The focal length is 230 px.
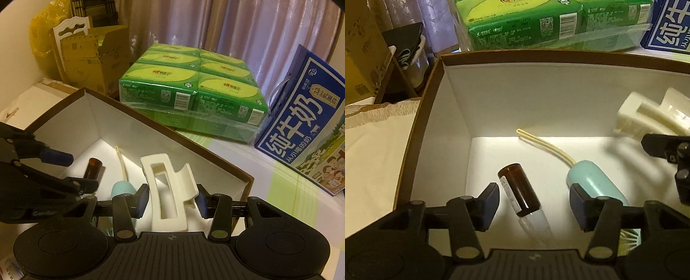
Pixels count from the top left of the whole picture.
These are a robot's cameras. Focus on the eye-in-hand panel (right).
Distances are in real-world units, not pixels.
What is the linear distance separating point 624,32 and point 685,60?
0.517ft

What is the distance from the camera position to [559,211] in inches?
8.08

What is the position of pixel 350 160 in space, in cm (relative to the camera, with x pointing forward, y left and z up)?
(56.3, 52.2, -6.9)

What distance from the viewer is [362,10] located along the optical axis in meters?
0.595

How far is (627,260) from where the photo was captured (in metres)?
0.052

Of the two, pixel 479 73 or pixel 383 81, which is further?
pixel 383 81

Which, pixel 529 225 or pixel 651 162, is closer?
pixel 529 225

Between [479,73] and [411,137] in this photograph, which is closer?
[411,137]

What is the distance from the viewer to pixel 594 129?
0.742ft

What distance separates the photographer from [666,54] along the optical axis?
0.311 meters

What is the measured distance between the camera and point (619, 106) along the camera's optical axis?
0.190 meters

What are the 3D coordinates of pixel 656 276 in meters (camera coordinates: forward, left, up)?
(0.043, -0.035, -0.037)

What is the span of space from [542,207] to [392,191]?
18.57 inches

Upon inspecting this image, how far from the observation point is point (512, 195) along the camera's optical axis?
0.638 feet

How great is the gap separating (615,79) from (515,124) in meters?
0.105

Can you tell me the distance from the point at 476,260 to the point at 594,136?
0.207 meters

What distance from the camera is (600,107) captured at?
0.193m

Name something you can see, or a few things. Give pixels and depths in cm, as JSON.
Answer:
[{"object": "clip", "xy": [647, 119], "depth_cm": 15.2}, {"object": "brown vial", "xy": [521, 192], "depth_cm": 19.2}, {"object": "teal pod", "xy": [593, 181], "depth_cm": 19.1}, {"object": "box", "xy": [440, 110], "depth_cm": 15.4}]
